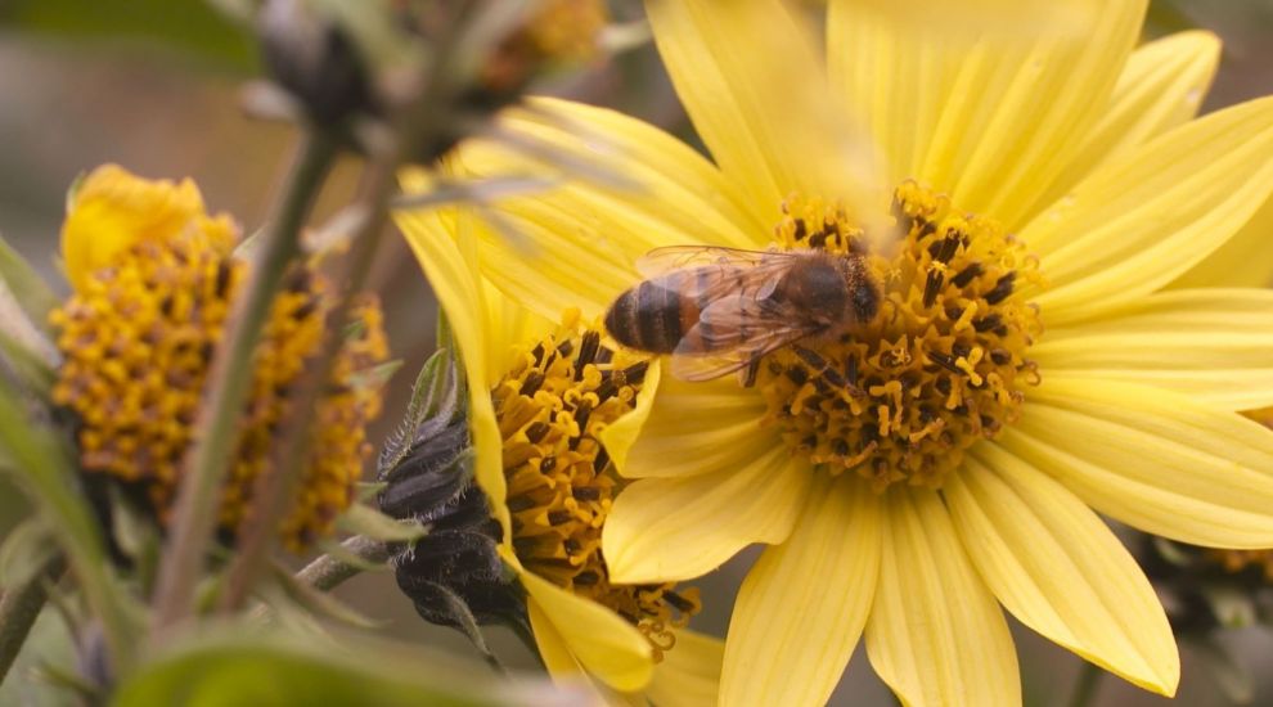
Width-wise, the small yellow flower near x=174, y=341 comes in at 19 millimetres.
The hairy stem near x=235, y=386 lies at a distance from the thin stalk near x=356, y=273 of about 7 millimetres.
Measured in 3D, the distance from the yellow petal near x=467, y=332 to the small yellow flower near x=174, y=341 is 17 millimetres.
